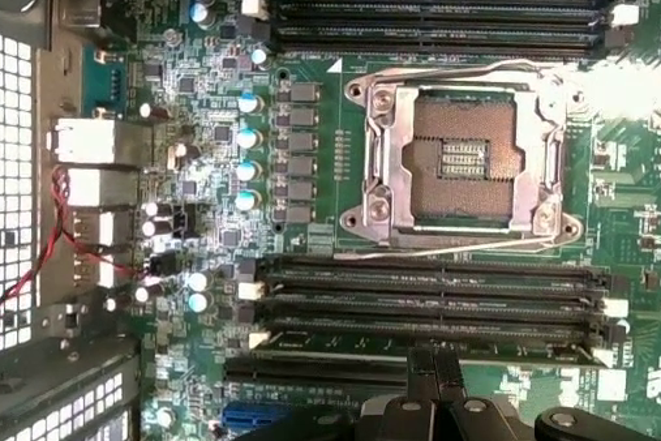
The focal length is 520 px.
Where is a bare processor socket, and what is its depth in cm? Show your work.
Position in the image: (464, 167)
Opposite edges: (366, 157), (564, 151)
Apparent span = √((564 - 366)² + (157 - 151)²) = 198 px
True span ≈ 8.2 cm
Depth = focal length · true span / apparent span = 520 · 8.2 / 198 = 21.5 cm
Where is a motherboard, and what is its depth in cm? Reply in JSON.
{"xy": [656, 159], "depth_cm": 21.4}
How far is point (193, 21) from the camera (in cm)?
22.4
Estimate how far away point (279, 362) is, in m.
0.223
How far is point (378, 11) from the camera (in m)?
0.216
